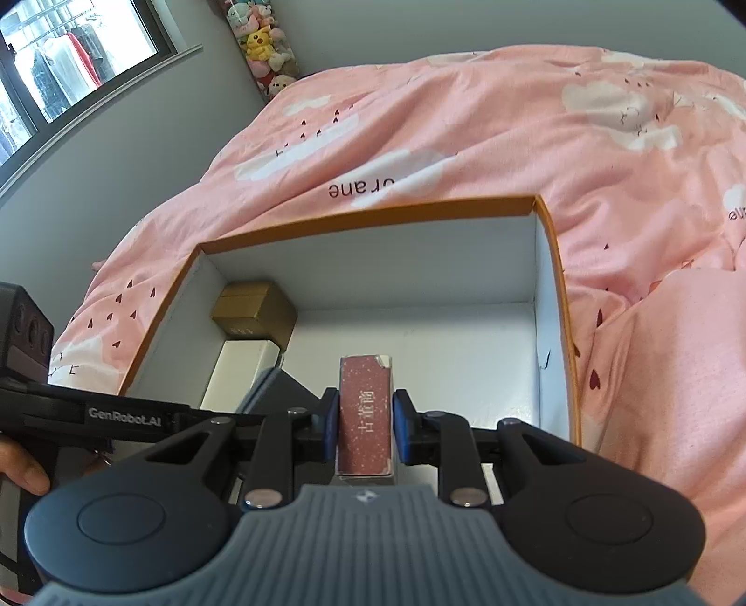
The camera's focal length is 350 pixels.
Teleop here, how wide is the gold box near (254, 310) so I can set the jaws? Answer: 3.2 inches
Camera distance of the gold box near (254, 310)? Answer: 11.6 inches
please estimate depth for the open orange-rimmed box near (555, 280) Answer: 6.7 inches
